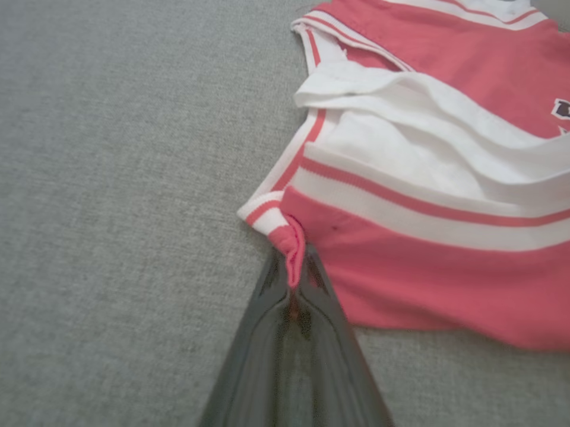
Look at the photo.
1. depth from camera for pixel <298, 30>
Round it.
Approximately 17 centimeters.
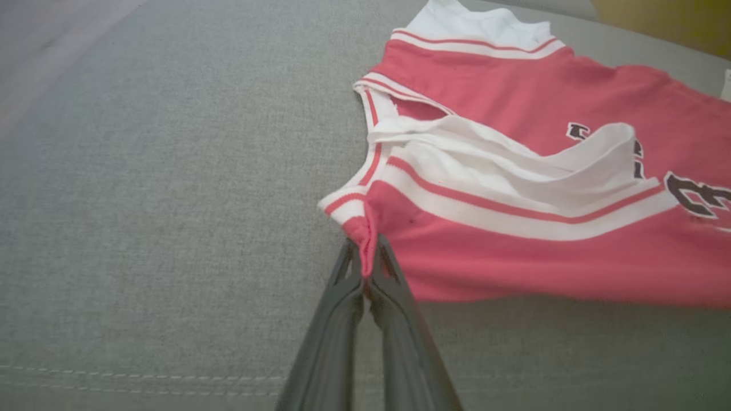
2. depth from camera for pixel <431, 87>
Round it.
Approximately 21 centimeters.
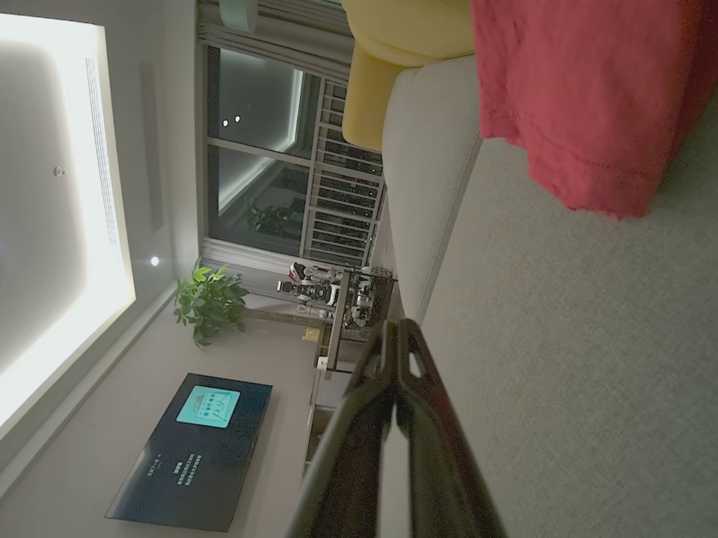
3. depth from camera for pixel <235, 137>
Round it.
Approximately 411 centimeters.
